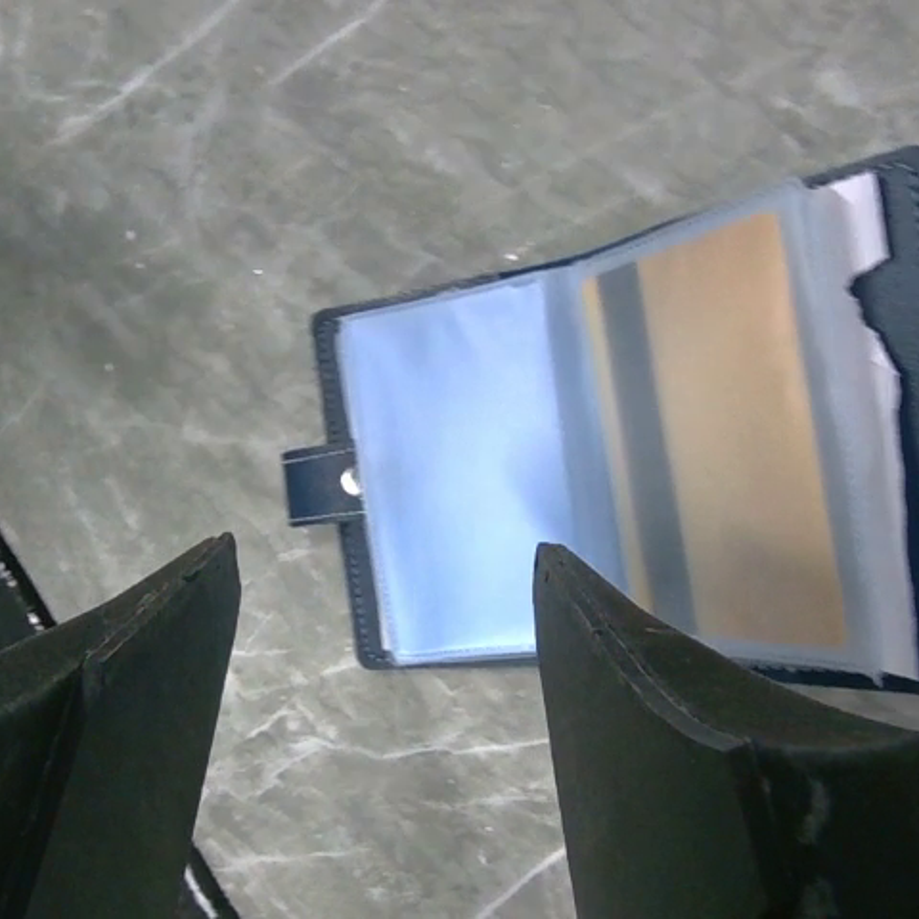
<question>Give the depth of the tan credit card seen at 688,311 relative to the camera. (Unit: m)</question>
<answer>Around 0.181 m.</answer>
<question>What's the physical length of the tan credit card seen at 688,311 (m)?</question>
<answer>Around 0.087 m.</answer>
